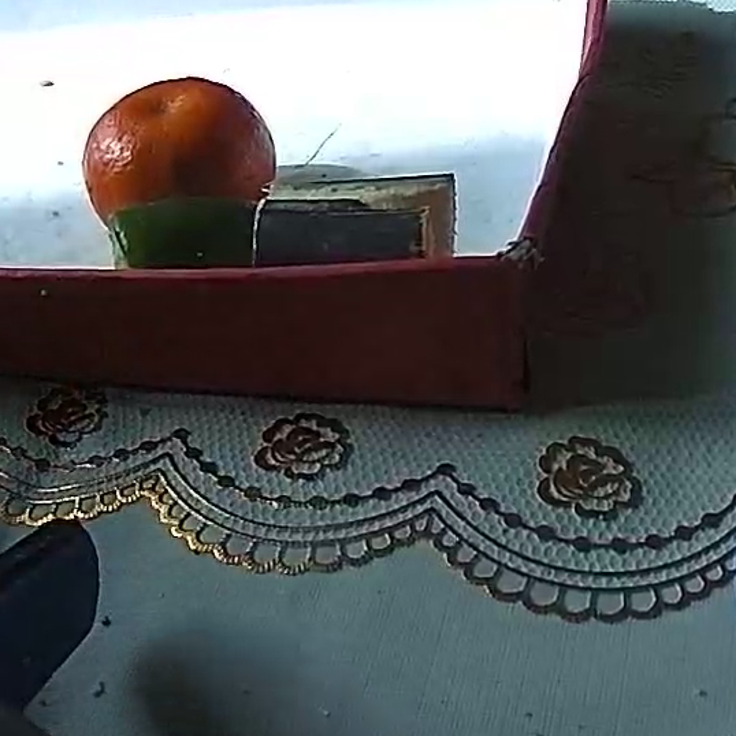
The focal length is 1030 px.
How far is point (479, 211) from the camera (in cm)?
24.1
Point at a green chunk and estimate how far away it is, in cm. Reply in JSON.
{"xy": [194, 229], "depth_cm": 20.0}
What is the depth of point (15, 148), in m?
0.29
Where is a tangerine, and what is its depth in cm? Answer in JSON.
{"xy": [188, 136], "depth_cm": 22.4}
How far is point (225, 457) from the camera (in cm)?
18.8
